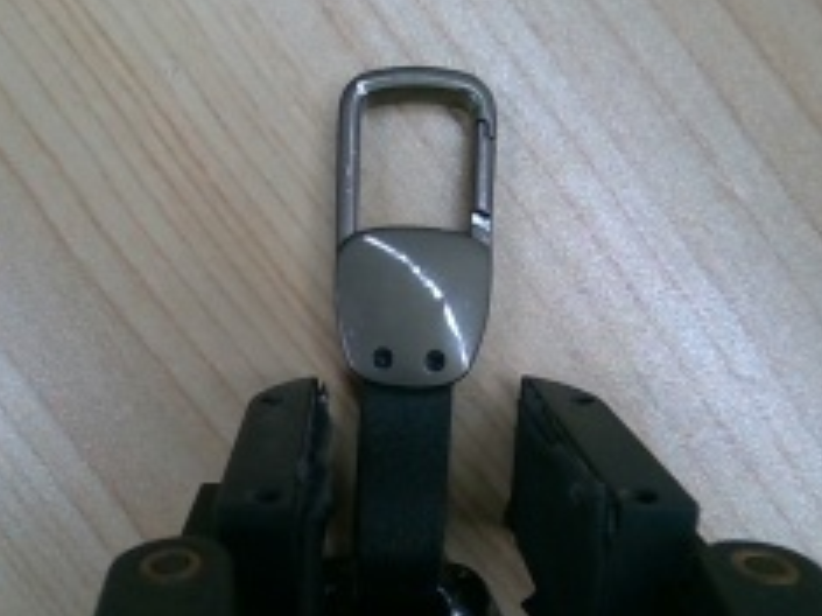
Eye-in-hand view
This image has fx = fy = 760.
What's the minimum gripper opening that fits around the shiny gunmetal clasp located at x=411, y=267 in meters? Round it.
0.02 m
